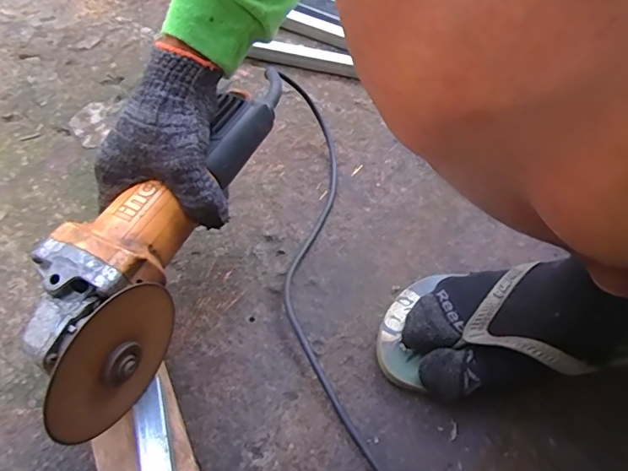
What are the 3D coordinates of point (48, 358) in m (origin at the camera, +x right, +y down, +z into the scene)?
(-0.153, 0.071, 0.277)

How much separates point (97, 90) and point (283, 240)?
324 millimetres

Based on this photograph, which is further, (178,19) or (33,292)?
(33,292)

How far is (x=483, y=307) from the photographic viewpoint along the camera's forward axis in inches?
15.45

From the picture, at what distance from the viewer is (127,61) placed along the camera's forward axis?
2.091 feet

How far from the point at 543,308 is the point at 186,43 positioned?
1.120ft

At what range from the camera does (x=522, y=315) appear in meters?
0.389

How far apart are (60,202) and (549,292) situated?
46.9 centimetres

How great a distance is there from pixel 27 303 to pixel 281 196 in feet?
0.832

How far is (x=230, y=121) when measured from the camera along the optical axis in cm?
38.6

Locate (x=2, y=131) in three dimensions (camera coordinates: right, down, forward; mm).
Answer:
(-351, -118, 541)

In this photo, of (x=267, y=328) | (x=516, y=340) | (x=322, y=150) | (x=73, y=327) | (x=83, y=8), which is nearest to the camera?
(x=73, y=327)

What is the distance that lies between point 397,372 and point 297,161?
0.871 ft

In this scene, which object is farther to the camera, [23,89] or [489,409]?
[23,89]

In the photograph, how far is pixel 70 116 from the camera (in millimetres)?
562

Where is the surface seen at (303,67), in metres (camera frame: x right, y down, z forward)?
(-0.014, -0.225, 0.644)

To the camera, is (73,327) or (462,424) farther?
(462,424)

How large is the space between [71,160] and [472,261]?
1.430ft

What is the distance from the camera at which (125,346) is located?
0.952 ft

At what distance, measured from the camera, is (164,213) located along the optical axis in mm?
337

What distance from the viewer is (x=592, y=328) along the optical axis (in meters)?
0.394

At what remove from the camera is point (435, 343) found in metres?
0.383

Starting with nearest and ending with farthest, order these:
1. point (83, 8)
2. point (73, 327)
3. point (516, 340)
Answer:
point (73, 327) → point (516, 340) → point (83, 8)
